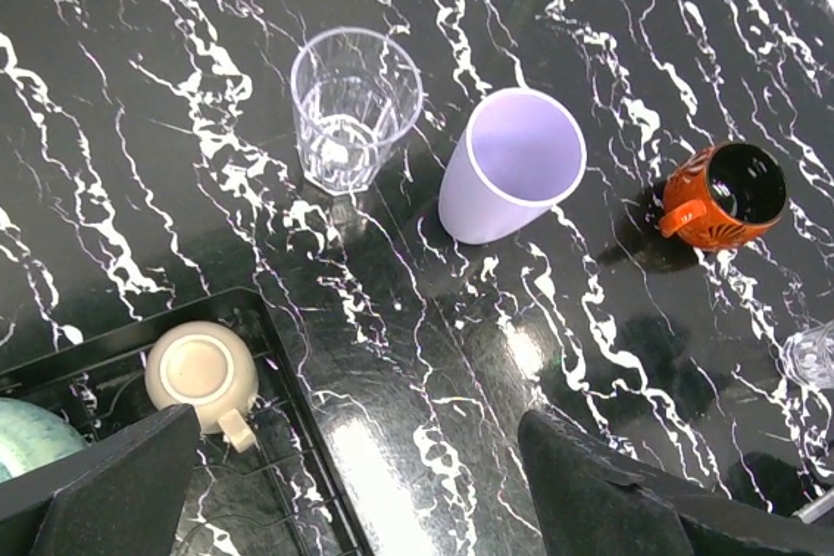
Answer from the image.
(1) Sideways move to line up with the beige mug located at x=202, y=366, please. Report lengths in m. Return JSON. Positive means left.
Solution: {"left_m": 0.090}
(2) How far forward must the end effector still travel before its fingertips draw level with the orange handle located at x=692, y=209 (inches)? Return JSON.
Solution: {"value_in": 10.7}
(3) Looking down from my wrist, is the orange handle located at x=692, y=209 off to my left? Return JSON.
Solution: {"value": false}
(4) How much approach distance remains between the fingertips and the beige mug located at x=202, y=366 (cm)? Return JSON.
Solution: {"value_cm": 11.7}
